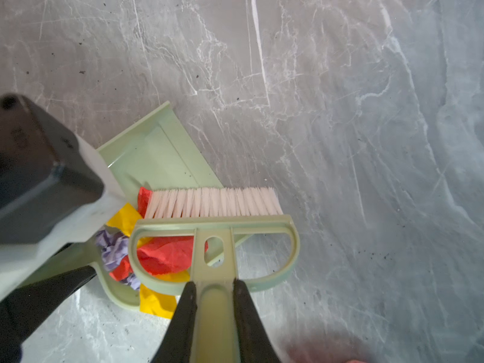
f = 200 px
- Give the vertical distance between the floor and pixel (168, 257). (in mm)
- 35 millimeters
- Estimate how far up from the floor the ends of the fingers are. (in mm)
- 80 millimeters
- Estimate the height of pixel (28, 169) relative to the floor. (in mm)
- 128 millimeters
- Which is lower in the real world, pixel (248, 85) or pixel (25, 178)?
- pixel (248, 85)
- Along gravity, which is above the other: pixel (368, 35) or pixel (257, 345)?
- pixel (257, 345)
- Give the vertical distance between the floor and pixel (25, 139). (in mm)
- 127 millimeters
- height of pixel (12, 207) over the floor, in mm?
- 128 millimeters
